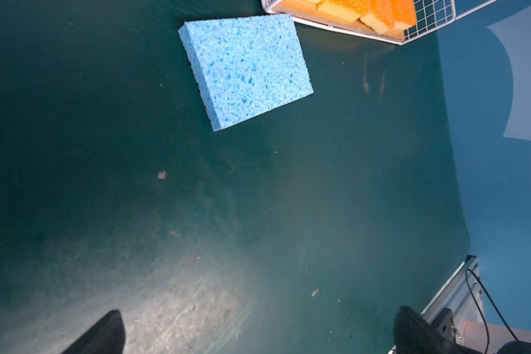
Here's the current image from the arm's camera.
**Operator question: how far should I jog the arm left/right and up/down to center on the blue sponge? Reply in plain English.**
Move the gripper 1 centimeter to the left and 5 centimeters up.

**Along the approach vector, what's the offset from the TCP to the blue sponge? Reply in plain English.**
16 centimeters.

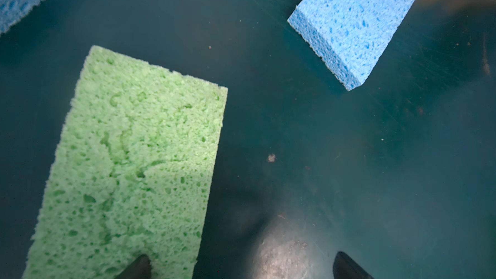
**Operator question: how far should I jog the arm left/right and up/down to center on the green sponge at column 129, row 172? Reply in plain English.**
Move the gripper 5 centimeters to the left and 4 centimeters up.

